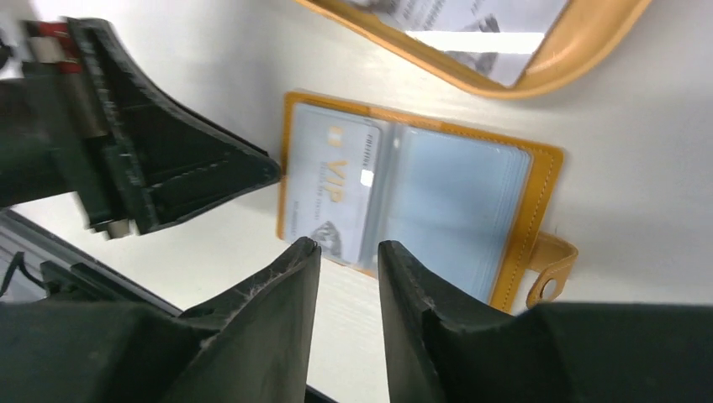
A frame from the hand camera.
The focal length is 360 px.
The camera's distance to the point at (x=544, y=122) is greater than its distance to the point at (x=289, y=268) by 6.0 cm.
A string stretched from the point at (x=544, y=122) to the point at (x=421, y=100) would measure 6.0 cm.
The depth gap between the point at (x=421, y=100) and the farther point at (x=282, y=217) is 6.4 cm.
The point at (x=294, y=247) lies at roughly 12.7 cm from the camera.
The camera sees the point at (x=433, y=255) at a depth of 19.8 cm.
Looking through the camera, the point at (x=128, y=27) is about 29.0 cm away.
